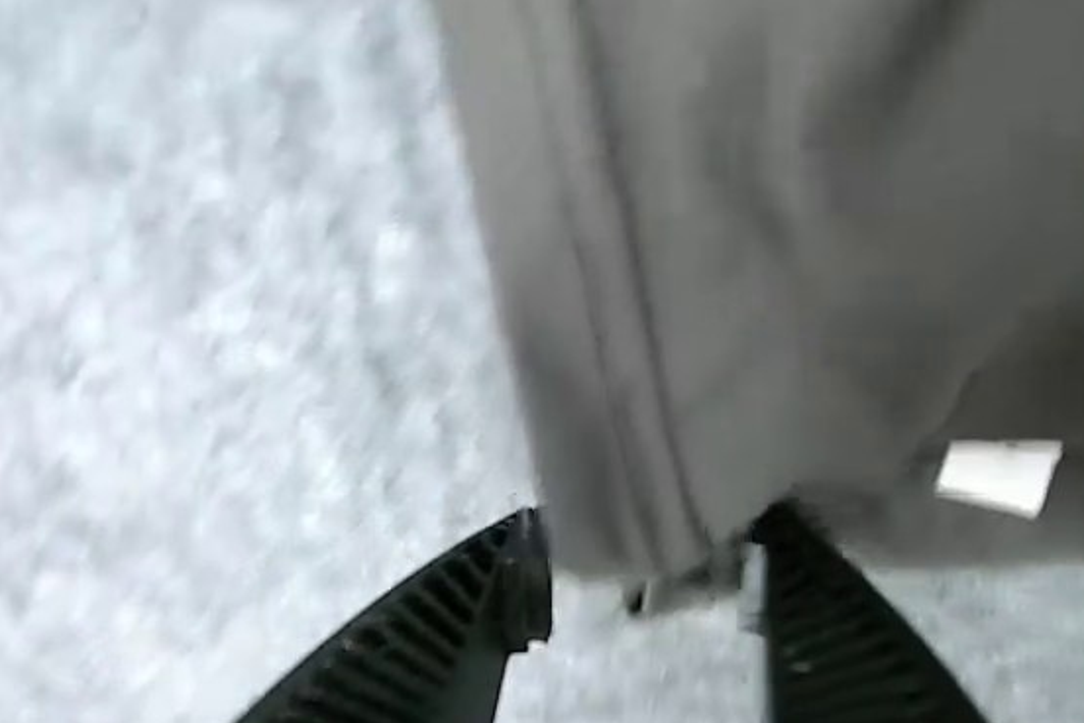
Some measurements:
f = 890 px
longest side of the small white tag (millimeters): 15
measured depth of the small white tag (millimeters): 129
